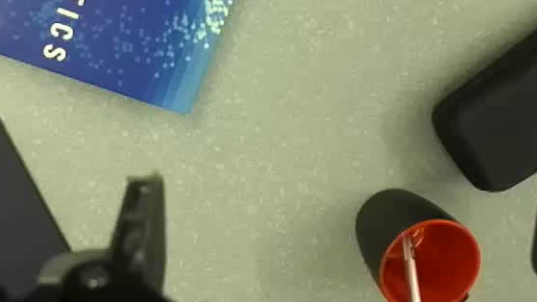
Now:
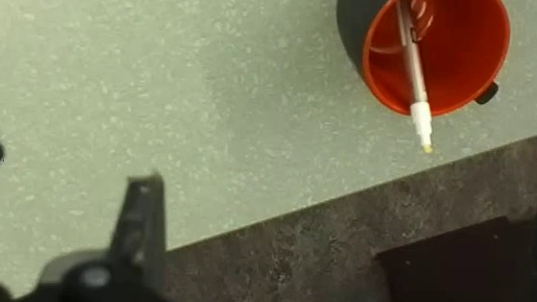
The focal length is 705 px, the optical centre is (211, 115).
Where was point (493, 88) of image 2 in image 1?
[466, 296]
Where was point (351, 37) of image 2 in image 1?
[365, 242]
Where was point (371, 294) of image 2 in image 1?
out of view
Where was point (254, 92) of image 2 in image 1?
[288, 274]
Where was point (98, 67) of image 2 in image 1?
[178, 246]
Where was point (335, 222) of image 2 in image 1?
out of view
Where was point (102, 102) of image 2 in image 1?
[176, 271]
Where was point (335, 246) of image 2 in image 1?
out of view
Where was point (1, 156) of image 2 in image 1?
out of view
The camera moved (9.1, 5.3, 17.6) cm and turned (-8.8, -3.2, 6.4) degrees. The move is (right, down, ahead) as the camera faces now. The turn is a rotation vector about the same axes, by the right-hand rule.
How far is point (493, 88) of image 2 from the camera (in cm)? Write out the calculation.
Same point in image 1: (466, 296)
Lens distortion: small
With the camera's turn undone = (466, 296) rotated by (8.8, 3.2, -6.4) degrees = (517, 156)
Parallax in y = 156 - 88 = 68 px
Pixels from centre = 156 - 115 = 41 px
Depth = (focal length * move down - pixels from centre * move ahead) / parallax = (705 * 5.3 - 41 * 17.6) / 68 = (3736.5 - 721.6) / 68 = 3014.9 / 68 = 44.3 cm
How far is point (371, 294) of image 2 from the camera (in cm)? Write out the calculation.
Same point in image 1: out of view, so can't triangulate
Estimated depth ≈ 161.9 cm
